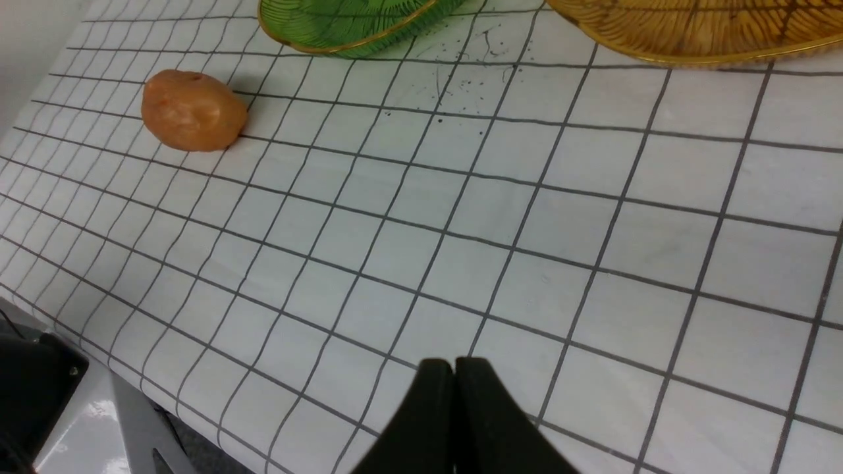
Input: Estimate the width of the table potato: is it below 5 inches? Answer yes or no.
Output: yes
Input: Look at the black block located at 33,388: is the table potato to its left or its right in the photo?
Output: right
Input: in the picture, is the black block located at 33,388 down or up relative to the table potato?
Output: down
